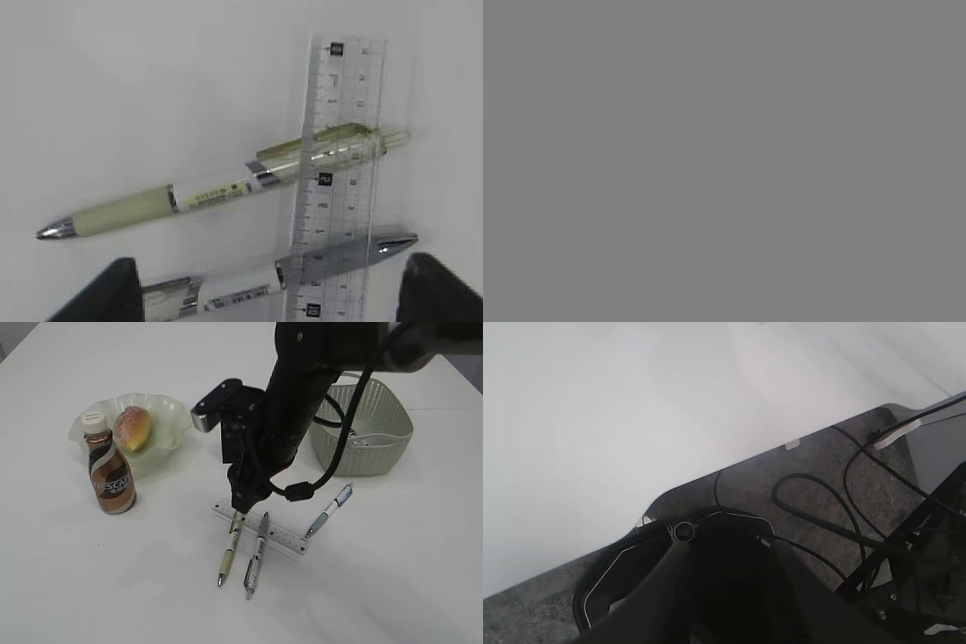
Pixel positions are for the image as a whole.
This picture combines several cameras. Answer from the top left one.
Q1. Along the gripper frame's vertical axis, how far is the grey pen seen at <282, 272> from where the gripper points?
A1. 6.1 cm down

Q2. Is the green pen seen at <219, 187> on the left or right of the gripper as seen in the photo?
A2. Left

Q3. My fingers vs the grey pen seen at <282, 272>: how far apart, left to right?
A3. 0.7 cm to the right

Q4. How far to go forward till I'm level with the green pen seen at <219, 187>?
A4. 9.6 cm

Q5. What forward advance puts the fingertips level with the grey pen seen at <282, 272>?
A5. 8.2 cm

